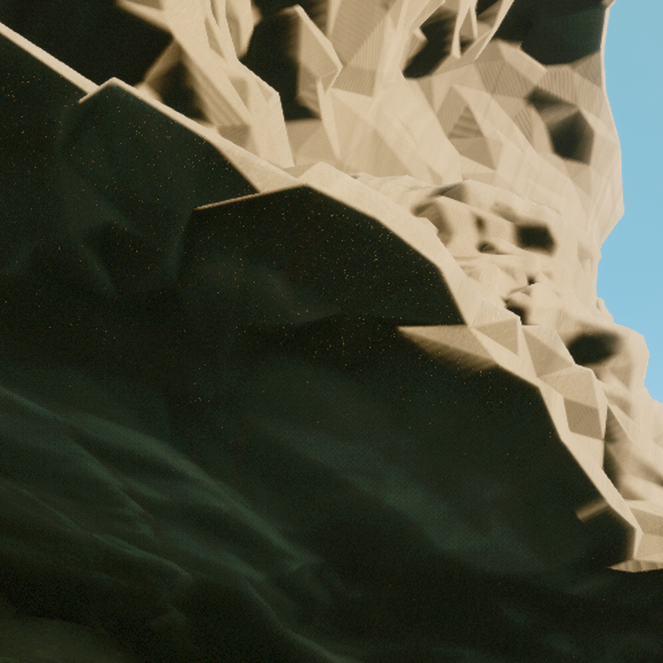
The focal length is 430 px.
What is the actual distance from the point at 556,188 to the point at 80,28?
19.4 metres

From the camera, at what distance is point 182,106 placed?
8.77 metres

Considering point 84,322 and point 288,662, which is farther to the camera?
point 288,662

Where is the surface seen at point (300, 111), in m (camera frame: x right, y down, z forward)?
(-1.01, -6.84, 13.94)

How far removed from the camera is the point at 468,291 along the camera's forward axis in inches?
125

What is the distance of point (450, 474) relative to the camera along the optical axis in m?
4.18

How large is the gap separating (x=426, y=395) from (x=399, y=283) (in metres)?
1.02

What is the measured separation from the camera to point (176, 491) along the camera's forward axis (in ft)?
16.0

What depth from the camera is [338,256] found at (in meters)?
2.79

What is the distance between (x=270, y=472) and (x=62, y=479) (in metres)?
3.13

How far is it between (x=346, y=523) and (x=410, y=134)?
1532 cm

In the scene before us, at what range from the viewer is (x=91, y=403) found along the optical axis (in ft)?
11.5

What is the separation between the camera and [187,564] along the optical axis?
23.9 ft

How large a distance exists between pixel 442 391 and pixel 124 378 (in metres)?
2.51

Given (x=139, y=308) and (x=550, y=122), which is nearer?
(x=139, y=308)

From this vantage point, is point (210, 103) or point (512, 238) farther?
point (210, 103)

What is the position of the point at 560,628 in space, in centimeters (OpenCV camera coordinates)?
(279, 364, 510)

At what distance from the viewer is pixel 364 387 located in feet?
10.7

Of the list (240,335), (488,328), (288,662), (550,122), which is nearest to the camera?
(240,335)

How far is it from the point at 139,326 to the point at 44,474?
368cm

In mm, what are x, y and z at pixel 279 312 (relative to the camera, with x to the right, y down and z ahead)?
(-378, -120, 3045)

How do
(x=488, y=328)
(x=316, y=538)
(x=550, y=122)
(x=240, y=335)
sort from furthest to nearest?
(x=550, y=122) → (x=316, y=538) → (x=488, y=328) → (x=240, y=335)

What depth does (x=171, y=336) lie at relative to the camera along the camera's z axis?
307 centimetres
